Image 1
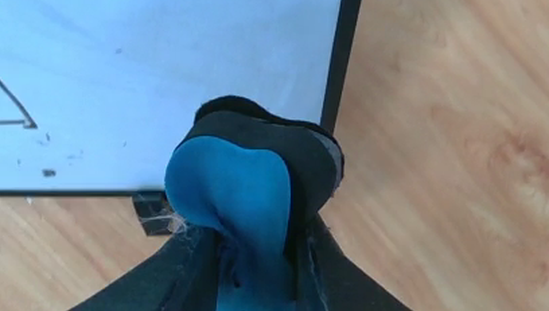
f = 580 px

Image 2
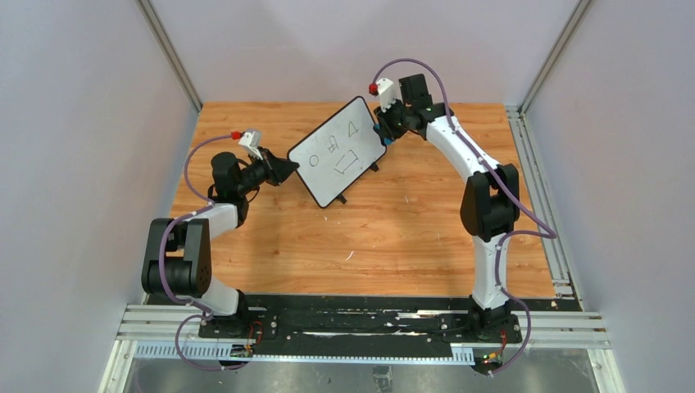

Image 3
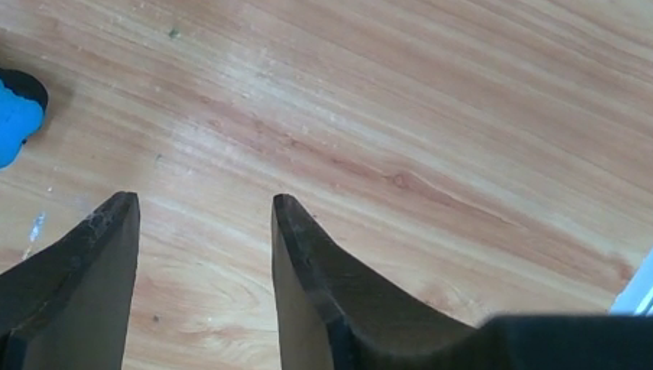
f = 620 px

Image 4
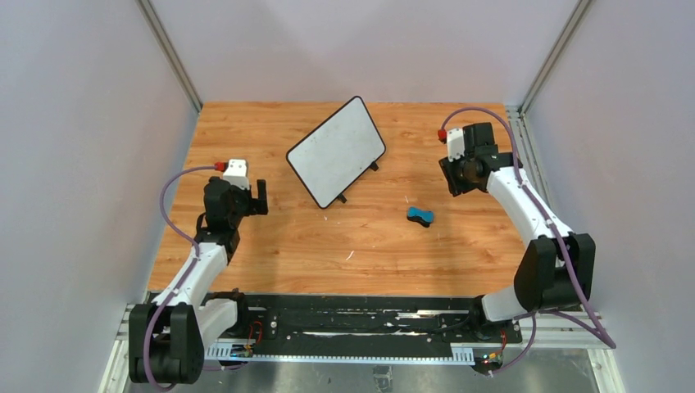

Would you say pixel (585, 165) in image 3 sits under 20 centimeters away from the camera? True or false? False.
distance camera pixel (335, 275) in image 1 10.0 centimeters.
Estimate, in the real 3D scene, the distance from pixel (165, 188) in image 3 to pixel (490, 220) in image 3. 15.9 centimeters.
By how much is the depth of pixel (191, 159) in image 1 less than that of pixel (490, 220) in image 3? 19.9 centimeters.
